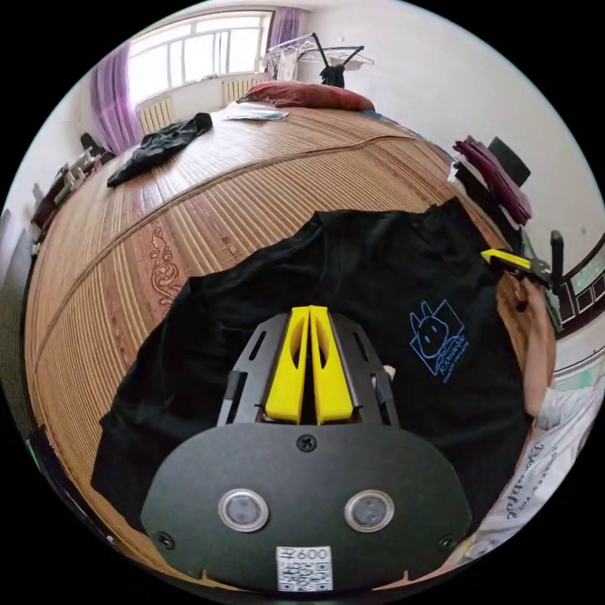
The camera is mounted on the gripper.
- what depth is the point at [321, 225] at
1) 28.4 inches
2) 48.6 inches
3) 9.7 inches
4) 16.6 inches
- 3)
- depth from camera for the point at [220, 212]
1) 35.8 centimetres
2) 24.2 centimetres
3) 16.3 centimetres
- 2)
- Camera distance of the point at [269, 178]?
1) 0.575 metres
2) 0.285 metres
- 2)
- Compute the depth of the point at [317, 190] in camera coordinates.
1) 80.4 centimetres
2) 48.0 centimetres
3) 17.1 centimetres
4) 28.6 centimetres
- 4)
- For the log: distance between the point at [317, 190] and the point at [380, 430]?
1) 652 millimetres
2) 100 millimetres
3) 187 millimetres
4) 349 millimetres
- 4)
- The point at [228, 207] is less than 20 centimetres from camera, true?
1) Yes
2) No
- 2)
